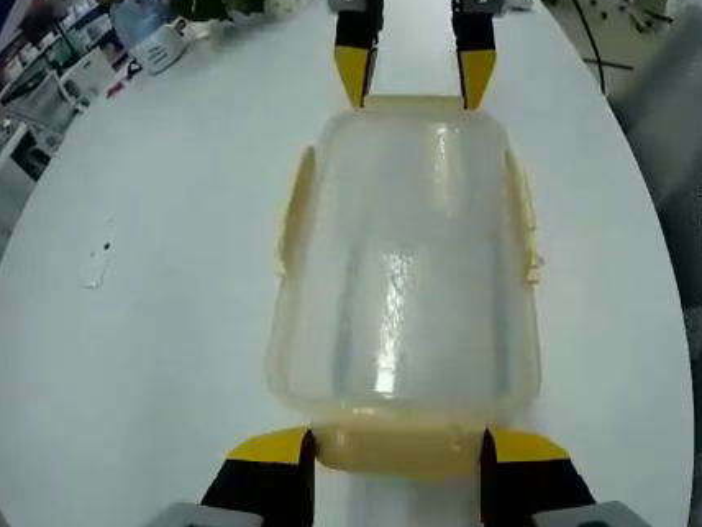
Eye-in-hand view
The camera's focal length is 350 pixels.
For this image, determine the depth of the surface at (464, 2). 5.5 in
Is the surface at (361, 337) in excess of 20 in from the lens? No
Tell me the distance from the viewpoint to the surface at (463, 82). 6.9 in
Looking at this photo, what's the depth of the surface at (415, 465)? 4.1 in
